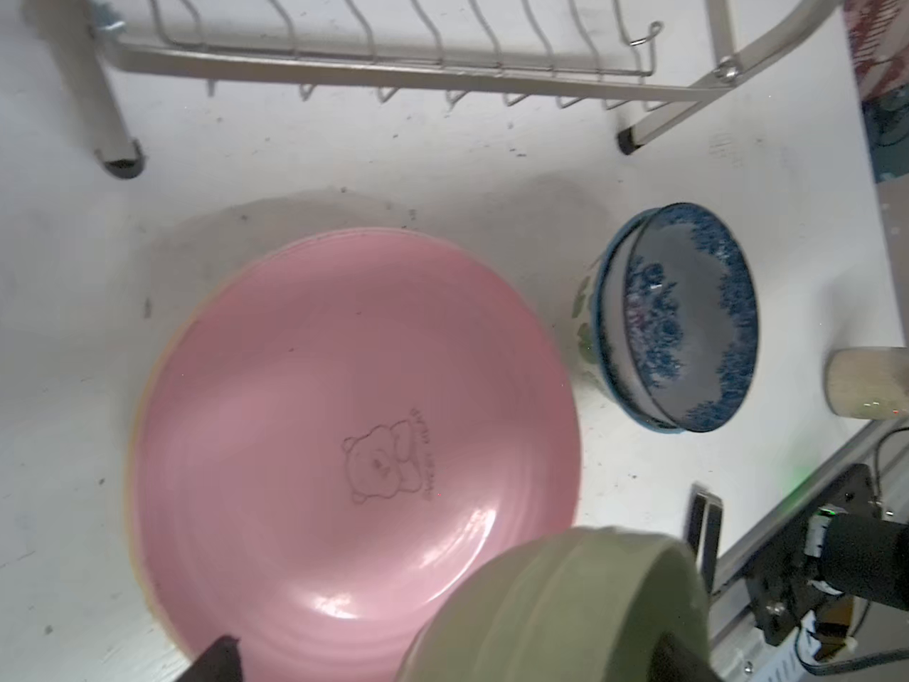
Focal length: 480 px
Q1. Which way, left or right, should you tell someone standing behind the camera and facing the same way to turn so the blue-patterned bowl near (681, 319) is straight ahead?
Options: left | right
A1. right

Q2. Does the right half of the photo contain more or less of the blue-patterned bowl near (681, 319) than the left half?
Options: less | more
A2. more

